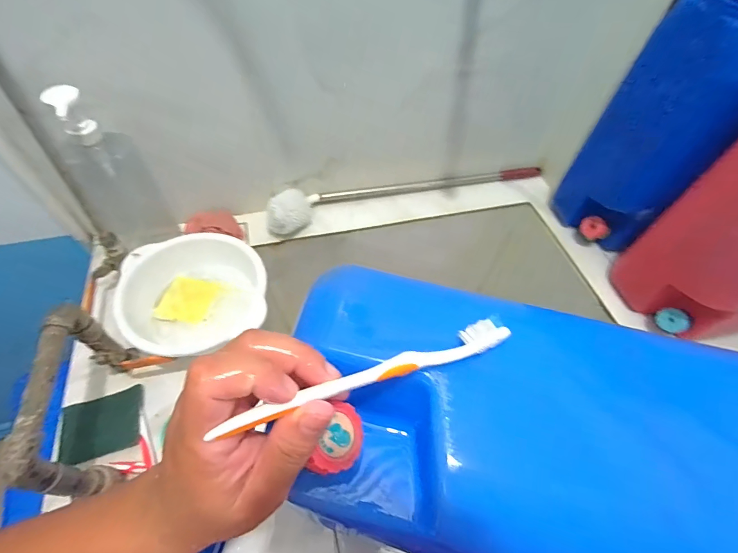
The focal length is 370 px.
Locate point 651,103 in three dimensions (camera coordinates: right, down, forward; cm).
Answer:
(39.6, -24.3, 51.9)

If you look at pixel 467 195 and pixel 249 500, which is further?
pixel 467 195

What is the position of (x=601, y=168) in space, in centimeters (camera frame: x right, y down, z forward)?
(39.2, -18.3, 62.5)

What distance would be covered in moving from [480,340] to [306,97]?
1.727 ft

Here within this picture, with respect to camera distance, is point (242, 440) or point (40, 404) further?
point (40, 404)

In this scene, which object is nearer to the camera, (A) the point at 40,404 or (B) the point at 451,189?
(A) the point at 40,404

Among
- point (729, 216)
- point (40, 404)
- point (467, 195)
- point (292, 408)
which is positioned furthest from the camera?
point (467, 195)

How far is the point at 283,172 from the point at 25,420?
0.50 metres

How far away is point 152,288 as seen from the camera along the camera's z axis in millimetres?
576

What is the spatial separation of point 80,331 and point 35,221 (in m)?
1.23

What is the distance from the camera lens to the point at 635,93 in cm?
53.5

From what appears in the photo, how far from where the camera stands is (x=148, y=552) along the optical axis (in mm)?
201

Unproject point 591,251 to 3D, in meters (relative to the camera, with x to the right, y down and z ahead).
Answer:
(0.433, -0.048, 0.720)

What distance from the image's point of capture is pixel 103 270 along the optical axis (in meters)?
0.57

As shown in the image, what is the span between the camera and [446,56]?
582 millimetres

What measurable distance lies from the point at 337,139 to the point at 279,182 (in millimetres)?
134

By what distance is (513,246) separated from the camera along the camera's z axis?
874 millimetres

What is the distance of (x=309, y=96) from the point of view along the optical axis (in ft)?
1.96

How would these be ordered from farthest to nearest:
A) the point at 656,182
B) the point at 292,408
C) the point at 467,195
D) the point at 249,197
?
the point at 467,195, the point at 249,197, the point at 656,182, the point at 292,408

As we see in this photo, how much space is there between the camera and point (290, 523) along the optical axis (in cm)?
44.4

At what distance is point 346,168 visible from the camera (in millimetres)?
696

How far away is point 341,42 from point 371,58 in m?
0.05

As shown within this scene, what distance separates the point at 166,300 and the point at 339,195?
36.3 centimetres
